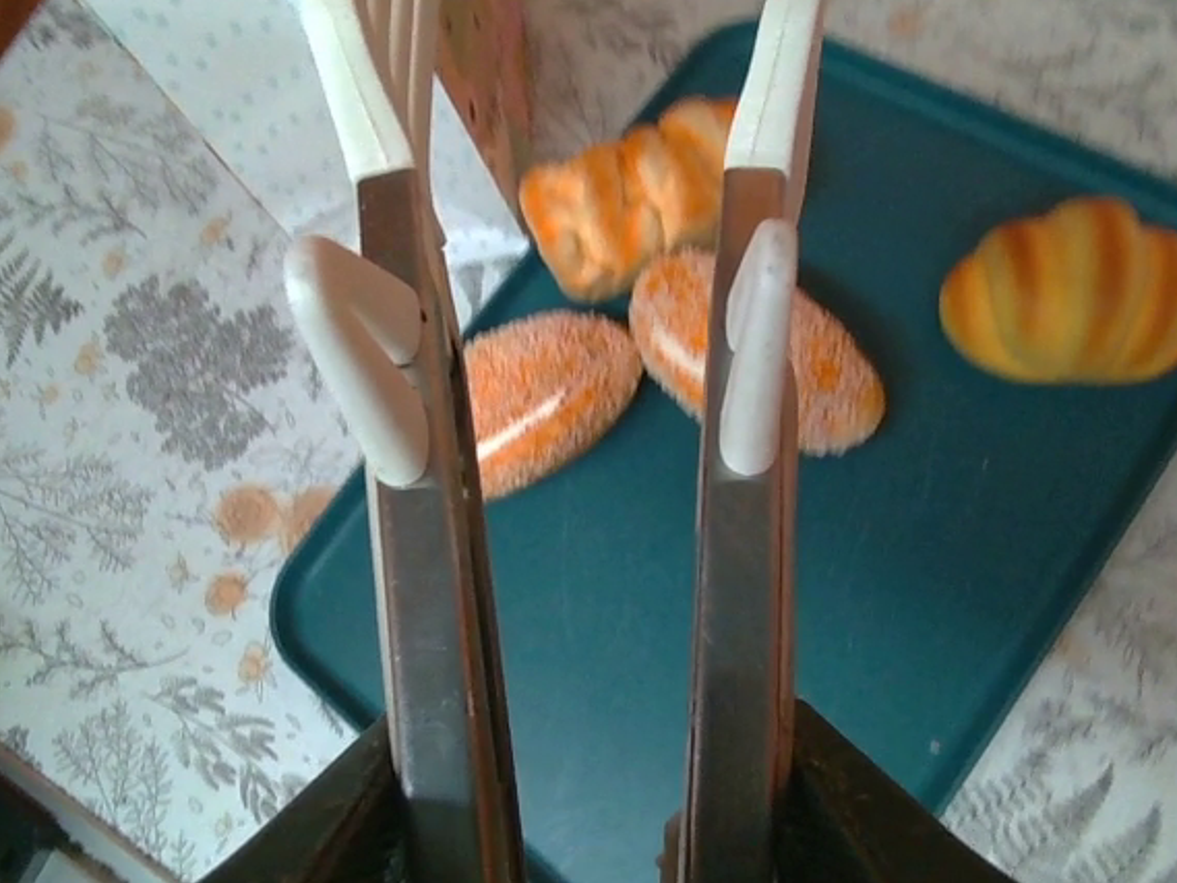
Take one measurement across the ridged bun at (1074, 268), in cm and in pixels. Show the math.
Actual span: about 6.8 cm
Opposite edges: (1074, 199), (1074, 383)
Span in the image = 383 - 199 = 184 px
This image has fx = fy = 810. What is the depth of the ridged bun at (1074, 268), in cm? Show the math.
Depth = focal length * actual span / span in the image = 810 * 6.8 / 184 = 29.9 cm
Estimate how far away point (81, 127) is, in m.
0.481
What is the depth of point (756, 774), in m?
0.071
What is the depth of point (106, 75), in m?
0.489
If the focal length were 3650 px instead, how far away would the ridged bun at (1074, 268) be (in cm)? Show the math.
Depth = focal length * actual span / span in the image = 3650 * 6.8 / 184 = 134.9 cm
